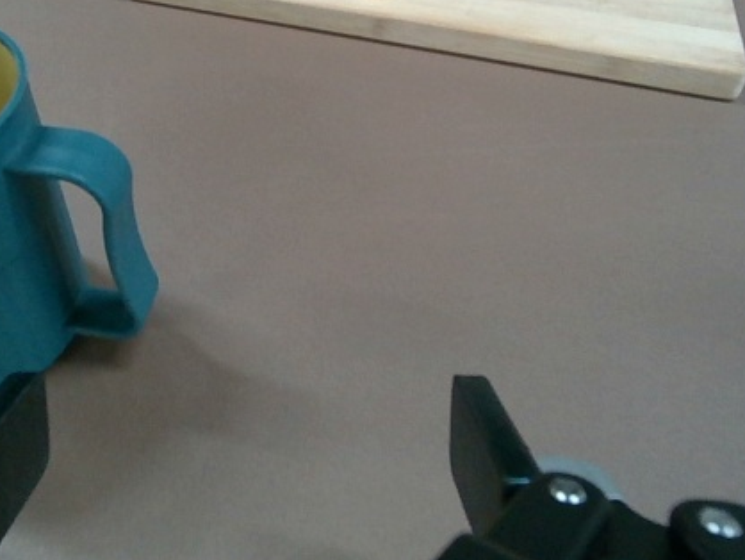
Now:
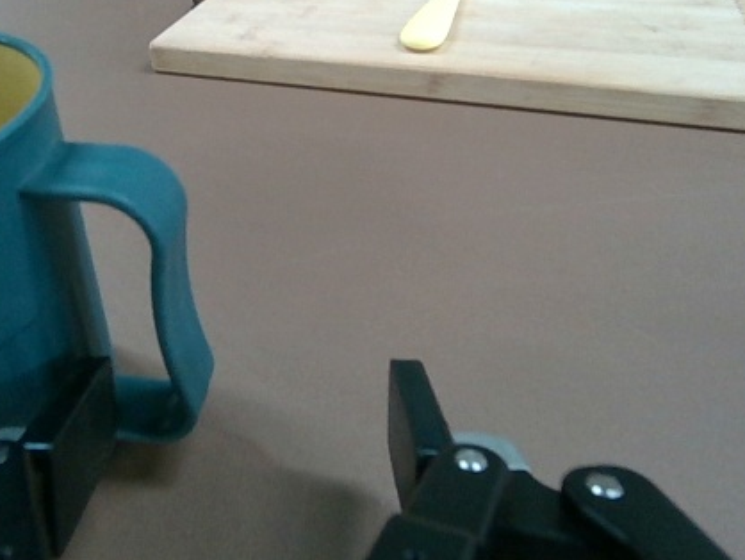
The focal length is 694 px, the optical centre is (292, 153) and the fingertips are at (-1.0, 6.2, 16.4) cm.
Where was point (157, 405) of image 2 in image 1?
[114, 311]
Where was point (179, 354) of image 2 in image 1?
[127, 280]
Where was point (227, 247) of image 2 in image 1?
[183, 175]
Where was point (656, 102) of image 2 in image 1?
[569, 56]
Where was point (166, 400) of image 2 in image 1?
[120, 309]
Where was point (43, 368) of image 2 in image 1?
[26, 288]
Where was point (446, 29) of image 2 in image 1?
out of view
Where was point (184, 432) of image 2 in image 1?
[134, 332]
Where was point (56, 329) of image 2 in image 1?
[35, 259]
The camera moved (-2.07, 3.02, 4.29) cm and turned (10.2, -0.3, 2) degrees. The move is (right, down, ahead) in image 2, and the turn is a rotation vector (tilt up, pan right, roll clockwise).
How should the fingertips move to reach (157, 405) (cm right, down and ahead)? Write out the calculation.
In image 1: (114, 311)
Lens distortion: small
Without the rotation = (114, 311) rotated by (-10.2, 0.3, -2) degrees = (115, 454)
Parallax in y = 454 − 405 = 49 px
Pixels from centre = 454 − 153 = 301 px
Depth = (focal length × move down − pixels from centre × move ahead) / parallax = (694 × 3.02 − 301 × 4.29) / 49 = (2095.88 − 1291.29) / 49 = 804.59 / 49 = 16.4 cm
Right of the camera = (x − centre x) × depth / focal length = (157 − 292) × 16.4 / 694 = -3.2 cm
Down from the camera = (y − centre y) × depth / focal length = (405 − 153) × 16.4 / 694 = 6.0 cm
Offset = (right, down, depth) − fingertips = (-3.2, 6.0, 16.4) − (-1.0, 6.2, 16.4) = (-2.2, -0.2, 0.0) cm
If I closed now, would that point be between the fingertips? maybe
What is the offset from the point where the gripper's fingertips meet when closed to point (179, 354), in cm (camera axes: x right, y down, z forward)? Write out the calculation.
In image 1: (127, 280)
Lens distortion: small
Without the rotation = (127, 280) rotated by (-10.2, 0.3, -2) degrees = (129, 419)
Parallax in y = 419 − 354 = 65 px
Pixels from centre = 419 − 153 = 266 px
Depth = (focal length × move down − pixels from centre × move ahead) / parallax = (694 × 3.02 − 266 × 4.29) / 65 = (2095.88 − 1141.14) / 65 = 954.74 / 65 = 14.7 cm
Right of the camera = (x − centre x) × depth / focal length = (179 − 292) × 14.7 / 694 = -2.4 cm
Down from the camera = (y − centre y) × depth / focal length = (354 − 153) × 14.7 / 694 = 4.3 cm
Offset = (right, down, depth) − fingertips = (-2.4, 4.3, 14.7) − (-1.0, 6.2, 16.4) = (-1.4, -1.9, -1.7) cm
If I closed now, would that point be between the fingertips? no
